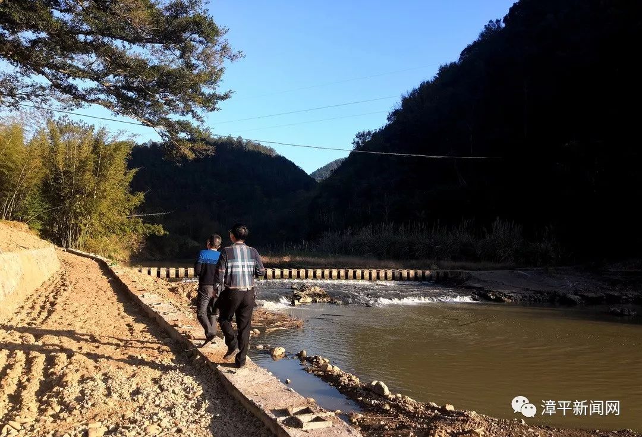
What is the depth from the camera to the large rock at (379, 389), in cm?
497.5
